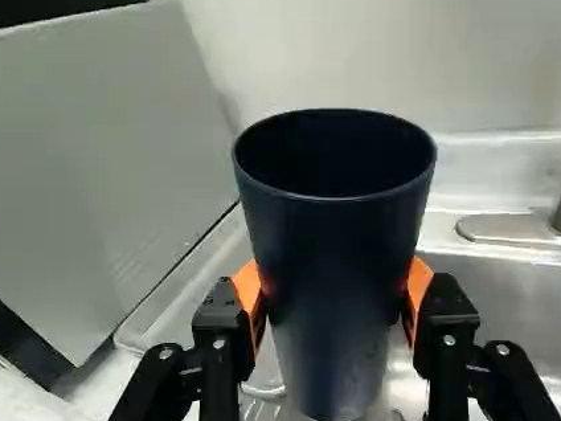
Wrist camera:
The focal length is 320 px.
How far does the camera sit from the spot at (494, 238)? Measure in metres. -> 0.35
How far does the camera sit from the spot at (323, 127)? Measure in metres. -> 0.15
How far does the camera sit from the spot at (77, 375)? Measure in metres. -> 0.42
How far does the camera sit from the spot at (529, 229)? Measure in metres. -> 0.34
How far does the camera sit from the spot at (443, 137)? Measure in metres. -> 0.42
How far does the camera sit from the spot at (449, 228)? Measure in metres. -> 0.40
